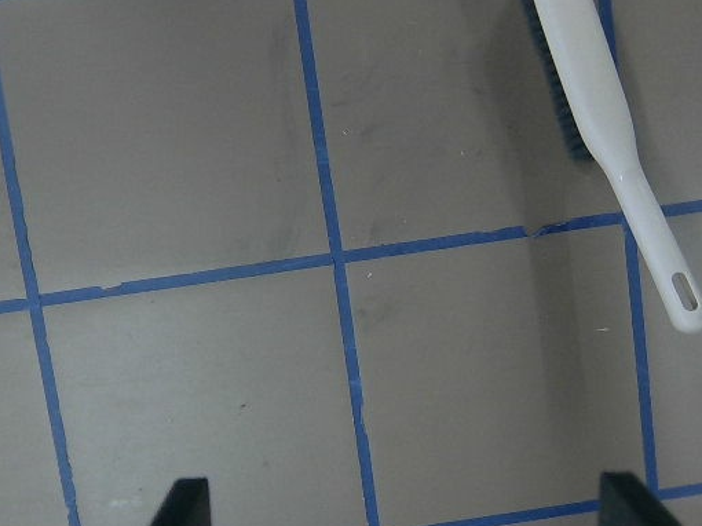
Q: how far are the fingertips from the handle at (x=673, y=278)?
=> Roughly 13.8 in
